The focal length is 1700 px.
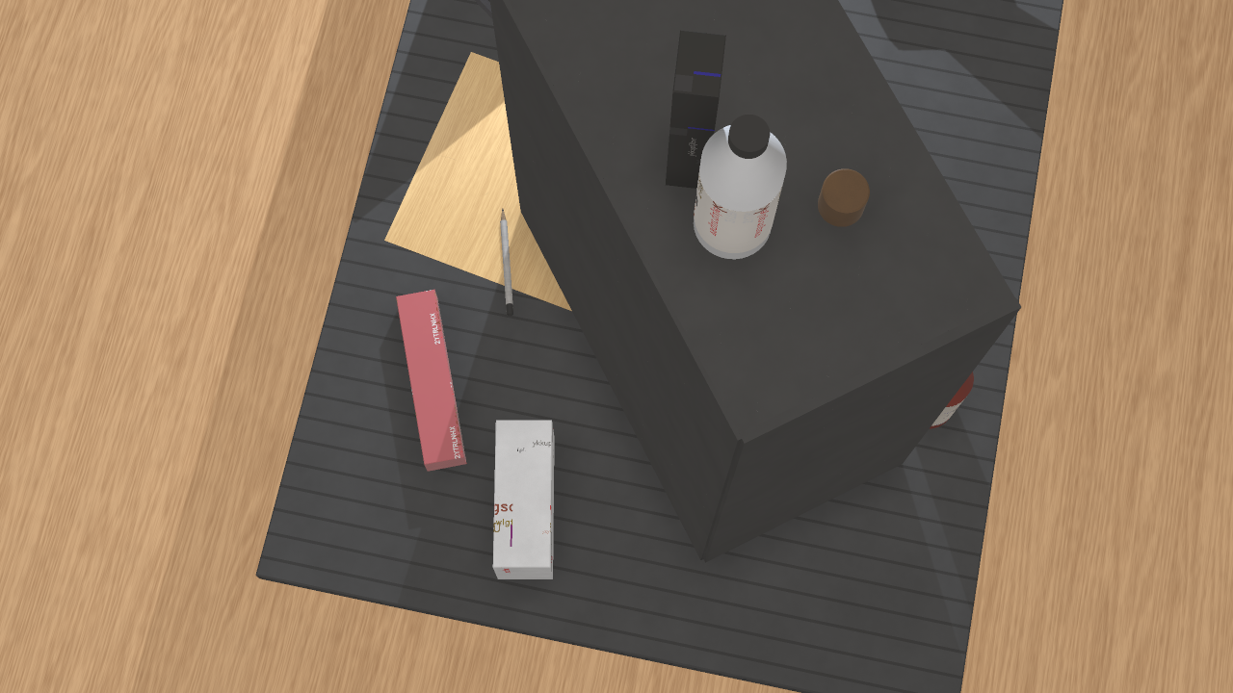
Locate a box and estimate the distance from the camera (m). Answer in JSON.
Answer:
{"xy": [431, 380], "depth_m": 1.968}

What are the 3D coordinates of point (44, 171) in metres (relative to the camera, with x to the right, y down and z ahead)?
(-0.979, -0.299, 2.906)

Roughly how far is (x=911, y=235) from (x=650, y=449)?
1.916ft

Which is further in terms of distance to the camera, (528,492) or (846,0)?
(846,0)

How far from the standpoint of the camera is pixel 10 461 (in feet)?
9.064

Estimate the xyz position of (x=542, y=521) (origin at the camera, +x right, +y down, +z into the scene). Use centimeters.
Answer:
(-8.1, 19.3, 187.1)

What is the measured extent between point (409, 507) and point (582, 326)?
292 millimetres

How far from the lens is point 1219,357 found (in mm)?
2816

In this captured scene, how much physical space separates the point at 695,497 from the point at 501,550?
0.247 metres

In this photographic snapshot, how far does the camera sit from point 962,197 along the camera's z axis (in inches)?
81.60

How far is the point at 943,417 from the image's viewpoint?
1940mm

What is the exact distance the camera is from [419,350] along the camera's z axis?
1978 mm

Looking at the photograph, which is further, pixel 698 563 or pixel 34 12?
pixel 34 12

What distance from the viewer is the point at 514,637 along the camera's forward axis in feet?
8.806

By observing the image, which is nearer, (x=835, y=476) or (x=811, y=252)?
(x=811, y=252)

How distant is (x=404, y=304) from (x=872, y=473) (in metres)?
0.577

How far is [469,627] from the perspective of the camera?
8.821ft

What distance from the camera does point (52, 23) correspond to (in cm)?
298.5
